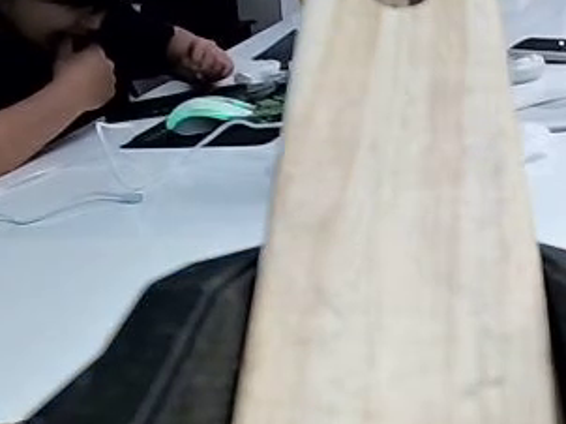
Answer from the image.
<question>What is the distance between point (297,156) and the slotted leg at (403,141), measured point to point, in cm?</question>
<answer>1.7 cm</answer>
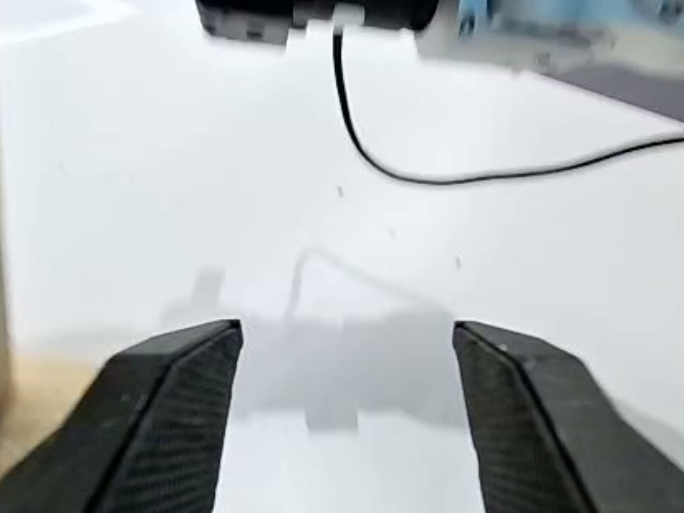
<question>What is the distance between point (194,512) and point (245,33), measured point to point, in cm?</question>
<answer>15.7 cm</answer>
